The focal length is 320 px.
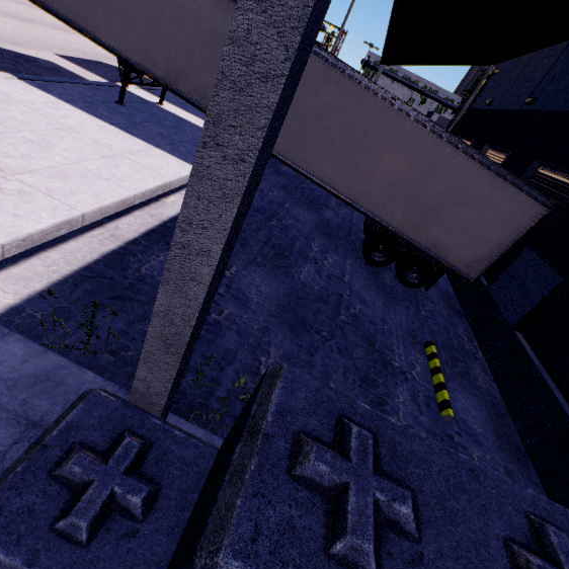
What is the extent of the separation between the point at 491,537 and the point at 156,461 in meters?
1.79

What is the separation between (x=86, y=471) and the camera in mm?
1806

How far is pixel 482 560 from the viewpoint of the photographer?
1.32 m

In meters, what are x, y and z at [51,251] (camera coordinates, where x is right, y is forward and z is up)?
(-3.40, 4.68, 0.48)

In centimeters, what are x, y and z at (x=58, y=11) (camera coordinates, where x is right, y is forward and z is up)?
(-622, 864, 750)

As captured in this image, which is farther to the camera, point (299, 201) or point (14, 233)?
point (299, 201)

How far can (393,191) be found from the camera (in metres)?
8.92

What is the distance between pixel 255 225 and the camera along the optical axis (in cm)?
847

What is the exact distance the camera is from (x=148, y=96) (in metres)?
11.7

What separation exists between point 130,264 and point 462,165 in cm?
814

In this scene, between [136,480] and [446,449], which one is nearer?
[446,449]

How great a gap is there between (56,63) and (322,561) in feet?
51.6

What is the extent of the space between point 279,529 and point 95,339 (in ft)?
12.2

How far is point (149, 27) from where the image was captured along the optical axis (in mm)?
8334

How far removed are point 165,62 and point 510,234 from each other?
10.5 meters

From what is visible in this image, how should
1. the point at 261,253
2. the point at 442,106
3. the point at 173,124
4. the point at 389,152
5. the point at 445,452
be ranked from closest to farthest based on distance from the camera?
the point at 445,452, the point at 261,253, the point at 389,152, the point at 173,124, the point at 442,106

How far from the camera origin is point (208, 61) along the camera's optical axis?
8401mm

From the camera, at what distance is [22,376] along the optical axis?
301 cm

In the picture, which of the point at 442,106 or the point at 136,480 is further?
the point at 442,106

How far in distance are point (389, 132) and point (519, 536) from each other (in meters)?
8.60

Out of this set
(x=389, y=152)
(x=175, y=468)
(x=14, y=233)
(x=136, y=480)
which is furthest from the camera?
(x=389, y=152)

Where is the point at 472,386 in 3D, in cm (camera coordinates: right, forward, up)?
(431, 754, -233)

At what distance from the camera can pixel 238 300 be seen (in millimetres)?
5864
